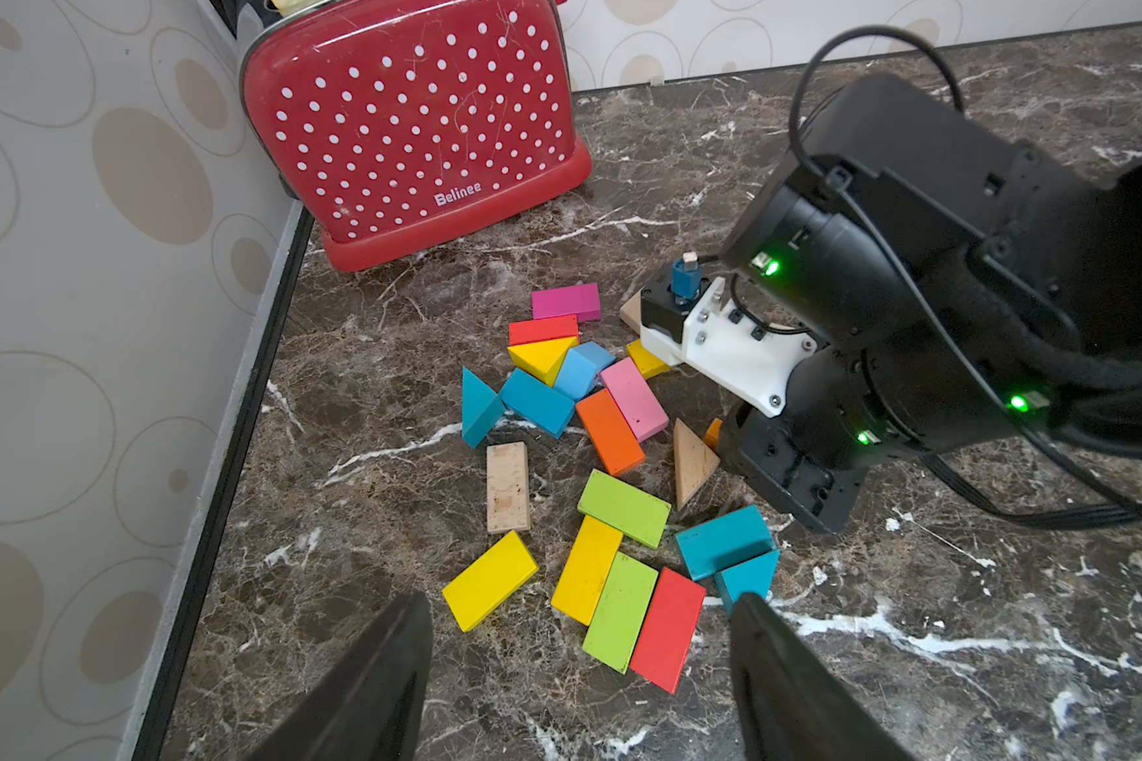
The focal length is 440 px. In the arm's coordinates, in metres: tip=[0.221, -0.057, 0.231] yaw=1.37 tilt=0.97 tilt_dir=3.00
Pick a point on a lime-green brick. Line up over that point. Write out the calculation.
Lime-green brick: at (612, 634)
Spot straight below the gripper: (602, 619)
Error right in the image ≈ 0.006 m
Error up in the image ≈ -0.008 m
Image right, in the arm's axes = (cos(yaw), sin(yaw)) = (cos(1.37), sin(1.37)) = (0.199, 0.980)
Image up, in the arm's axes = (-sin(yaw), cos(yaw)) = (-0.980, 0.199)
Move = error right × image right + error up × image up = 0.006 × (0.199, 0.980) + (-0.008) × (-0.980, 0.199) = (0.009, 0.004) m
Goal = tip + move = (0.221, -0.057) + (0.009, 0.004) = (0.230, -0.053) m
Distance to move = √(0.009² + 0.004²) = 0.010 m
Lined up before the move (within 0.02 m)? 0.010 < 0.02, so yes
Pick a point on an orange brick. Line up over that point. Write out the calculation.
Orange brick: at (612, 438)
Spot straight below the gripper: (602, 619)
Error right in the image ≈ 0.011 m
Error up in the image ≈ 0.113 m
Image right, in the arm's axes = (cos(yaw), sin(yaw)) = (cos(1.37), sin(1.37)) = (0.199, 0.980)
Image up, in the arm's axes = (-sin(yaw), cos(yaw)) = (-0.980, 0.199)
Move = error right × image right + error up × image up = 0.011 × (0.199, 0.980) + 0.113 × (-0.980, 0.199) = (-0.109, 0.033) m
Goal = tip + move = (0.221, -0.057) + (-0.109, 0.033) = (0.112, -0.024) m
Distance to move = √((-0.109)² + 0.033²) = 0.114 m
Lined up before the move (within 0.02 m)? 0.114 ≥ 0.02, so no
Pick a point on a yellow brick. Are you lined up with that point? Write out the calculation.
Yellow brick: at (503, 568)
Spot straight below the gripper: (602, 619)
Error right in the image ≈ -0.067 m
Error up in the image ≈ 0.028 m
Image right, in the arm's axes = (cos(yaw), sin(yaw)) = (cos(1.37), sin(1.37)) = (0.199, 0.980)
Image up, in the arm's axes = (-sin(yaw), cos(yaw)) = (-0.980, 0.199)
Move = error right × image right + error up × image up = -0.067 × (0.199, 0.980) + 0.028 × (-0.980, 0.199) = (-0.041, -0.060) m
Goal = tip + move = (0.221, -0.057) + (-0.041, -0.060) = (0.180, -0.117) m
Distance to move = √((-0.041)² + (-0.060)²) = 0.073 m
Lined up (within 0.02 m)? 0.073 ≥ 0.02, so no
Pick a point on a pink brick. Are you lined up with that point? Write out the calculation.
Pink brick: at (639, 405)
Spot straight below the gripper: (602, 619)
Error right in the image ≈ 0.032 m
Error up in the image ≈ 0.137 m
Image right, in the arm's axes = (cos(yaw), sin(yaw)) = (cos(1.37), sin(1.37)) = (0.199, 0.980)
Image up, in the arm's axes = (-sin(yaw), cos(yaw)) = (-0.980, 0.199)
Move = error right × image right + error up × image up = 0.032 × (0.199, 0.980) + 0.137 × (-0.980, 0.199) = (-0.128, 0.059) m
Goal = tip + move = (0.221, -0.057) + (-0.128, 0.059) = (0.093, 0.002) m
Distance to move = √((-0.128)² + 0.059²) = 0.141 m
Lined up (within 0.02 m)? 0.141 ≥ 0.02, so no
